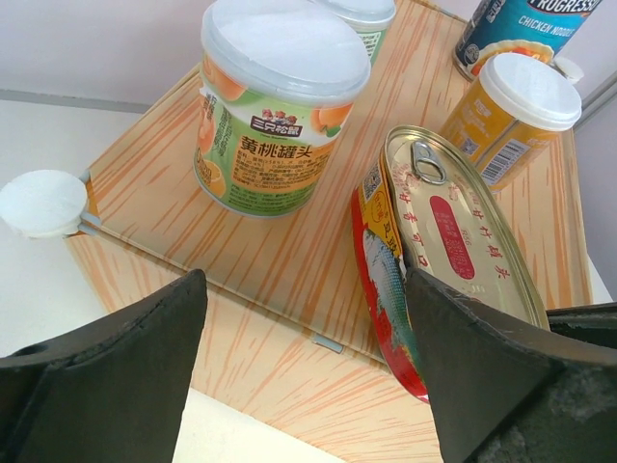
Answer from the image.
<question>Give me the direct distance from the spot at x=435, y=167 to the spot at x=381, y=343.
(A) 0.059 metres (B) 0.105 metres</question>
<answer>(B) 0.105 metres</answer>
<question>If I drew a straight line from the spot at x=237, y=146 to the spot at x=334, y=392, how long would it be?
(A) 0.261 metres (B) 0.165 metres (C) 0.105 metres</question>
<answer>(B) 0.165 metres</answer>
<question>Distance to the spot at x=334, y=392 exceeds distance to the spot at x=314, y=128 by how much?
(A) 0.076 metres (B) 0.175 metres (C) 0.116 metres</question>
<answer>(A) 0.076 metres</answer>
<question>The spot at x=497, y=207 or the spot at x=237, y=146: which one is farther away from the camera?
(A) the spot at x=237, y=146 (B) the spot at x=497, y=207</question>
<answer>(B) the spot at x=497, y=207</answer>
